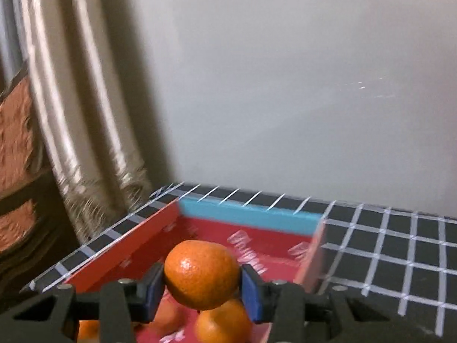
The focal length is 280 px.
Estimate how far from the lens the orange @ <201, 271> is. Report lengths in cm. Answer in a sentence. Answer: From the viewpoint of this photo, the orange @ <201, 271> is 11.2 centimeters away.
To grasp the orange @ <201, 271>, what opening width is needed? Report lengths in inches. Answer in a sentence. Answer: The real width of the orange @ <201, 271> is roughly 1.3 inches.
